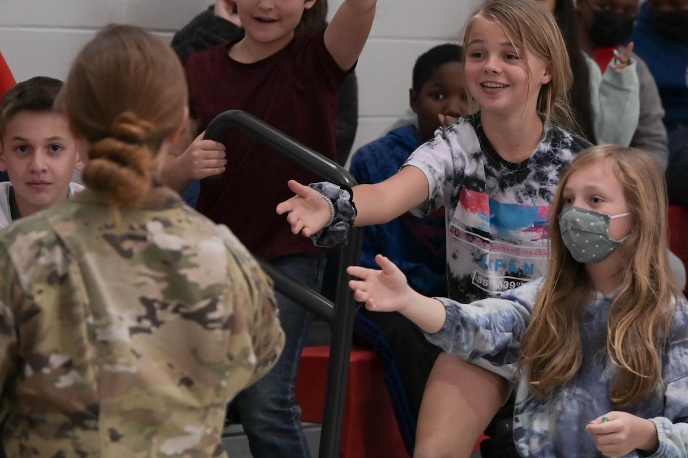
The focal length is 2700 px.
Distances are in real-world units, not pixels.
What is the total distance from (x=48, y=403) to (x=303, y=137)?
10.5ft

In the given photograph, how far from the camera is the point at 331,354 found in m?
5.59

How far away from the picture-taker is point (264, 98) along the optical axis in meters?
6.33

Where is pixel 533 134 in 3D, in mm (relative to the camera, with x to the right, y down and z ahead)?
(396, -198, 5630)

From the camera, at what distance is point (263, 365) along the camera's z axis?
3.50 m

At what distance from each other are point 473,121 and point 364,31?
445 millimetres

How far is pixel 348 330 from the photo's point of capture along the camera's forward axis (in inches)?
219

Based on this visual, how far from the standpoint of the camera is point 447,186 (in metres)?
5.59

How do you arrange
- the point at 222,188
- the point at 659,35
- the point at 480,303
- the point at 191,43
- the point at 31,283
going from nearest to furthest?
the point at 31,283, the point at 480,303, the point at 222,188, the point at 191,43, the point at 659,35

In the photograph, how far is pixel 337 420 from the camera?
5.59 metres

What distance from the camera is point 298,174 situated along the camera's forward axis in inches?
257

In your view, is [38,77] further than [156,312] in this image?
Yes

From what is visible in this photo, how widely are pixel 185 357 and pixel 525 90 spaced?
2.43 metres

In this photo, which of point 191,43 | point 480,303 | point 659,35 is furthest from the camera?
point 659,35

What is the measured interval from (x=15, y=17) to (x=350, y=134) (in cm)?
107

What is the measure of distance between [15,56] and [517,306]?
10.8 feet

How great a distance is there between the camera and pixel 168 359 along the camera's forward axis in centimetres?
321

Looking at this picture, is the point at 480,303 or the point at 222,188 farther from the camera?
the point at 222,188

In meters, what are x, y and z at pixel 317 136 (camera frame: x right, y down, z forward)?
(-0.06, -0.22, 6.34)

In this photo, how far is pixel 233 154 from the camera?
6.43 metres

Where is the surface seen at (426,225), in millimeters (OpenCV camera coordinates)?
(229, -10, 7470)

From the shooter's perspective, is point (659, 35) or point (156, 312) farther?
point (659, 35)

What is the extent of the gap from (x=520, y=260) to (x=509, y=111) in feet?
1.04
